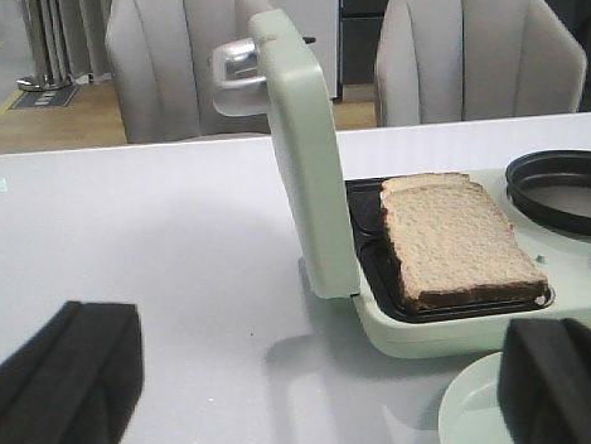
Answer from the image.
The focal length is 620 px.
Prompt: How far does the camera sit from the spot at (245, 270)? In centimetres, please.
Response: 61.7 centimetres

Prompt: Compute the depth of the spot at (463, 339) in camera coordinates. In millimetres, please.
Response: 447 millimetres

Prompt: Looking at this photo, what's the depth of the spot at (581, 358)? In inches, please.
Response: 3.6 inches

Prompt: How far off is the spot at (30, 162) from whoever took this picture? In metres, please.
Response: 0.874 metres

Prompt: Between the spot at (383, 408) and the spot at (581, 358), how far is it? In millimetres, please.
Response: 373 millimetres

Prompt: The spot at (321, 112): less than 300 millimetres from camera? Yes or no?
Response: no

